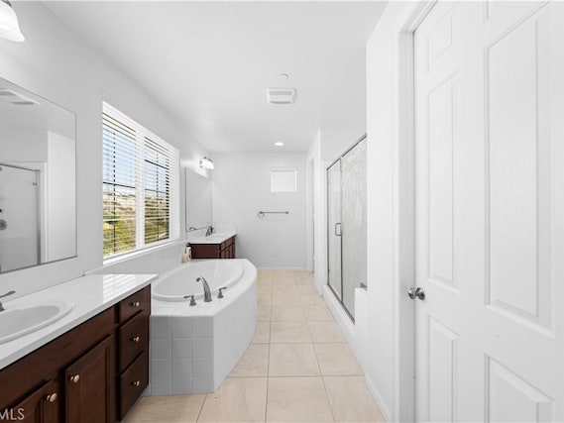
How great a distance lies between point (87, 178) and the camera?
6.09 feet

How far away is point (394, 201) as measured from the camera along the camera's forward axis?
1.45 metres

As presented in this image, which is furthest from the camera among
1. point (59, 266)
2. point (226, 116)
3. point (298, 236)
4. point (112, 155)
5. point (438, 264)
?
point (298, 236)

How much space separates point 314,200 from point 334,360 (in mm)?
2813

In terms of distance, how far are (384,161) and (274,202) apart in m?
4.02

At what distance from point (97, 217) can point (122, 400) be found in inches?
48.7

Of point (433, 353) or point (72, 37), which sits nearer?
point (433, 353)

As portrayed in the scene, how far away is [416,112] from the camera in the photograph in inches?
53.9

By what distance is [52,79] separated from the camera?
158 centimetres

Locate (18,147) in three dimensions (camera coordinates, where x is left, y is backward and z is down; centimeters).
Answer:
(138, -136, -34)

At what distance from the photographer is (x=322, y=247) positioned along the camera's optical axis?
400 cm

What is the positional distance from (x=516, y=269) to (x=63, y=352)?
1648 millimetres

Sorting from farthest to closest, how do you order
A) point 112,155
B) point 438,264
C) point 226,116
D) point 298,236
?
point 298,236 > point 226,116 > point 112,155 > point 438,264

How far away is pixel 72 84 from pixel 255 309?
2.44 metres

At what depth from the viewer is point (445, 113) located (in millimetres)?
1146

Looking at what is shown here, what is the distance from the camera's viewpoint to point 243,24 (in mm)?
1673

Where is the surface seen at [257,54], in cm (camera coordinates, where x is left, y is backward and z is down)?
(19, -200, -118)

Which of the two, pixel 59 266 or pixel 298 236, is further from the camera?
pixel 298 236

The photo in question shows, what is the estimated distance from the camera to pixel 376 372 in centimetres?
175

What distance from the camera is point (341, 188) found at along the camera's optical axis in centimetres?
307

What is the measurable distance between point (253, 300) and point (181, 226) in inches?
63.2

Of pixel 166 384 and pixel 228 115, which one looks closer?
pixel 166 384

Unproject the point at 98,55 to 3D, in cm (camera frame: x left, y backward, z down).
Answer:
(139, -198, -117)
